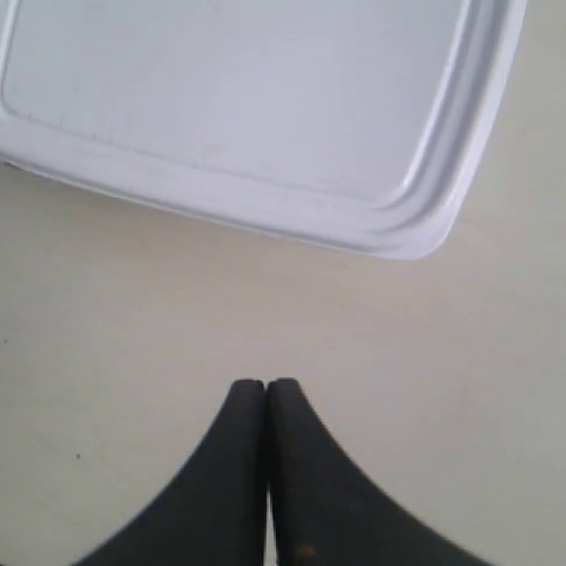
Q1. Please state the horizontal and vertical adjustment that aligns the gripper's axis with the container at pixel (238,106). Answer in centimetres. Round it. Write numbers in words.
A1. One centimetre left; five centimetres up

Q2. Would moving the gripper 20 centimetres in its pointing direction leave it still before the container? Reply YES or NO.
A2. NO

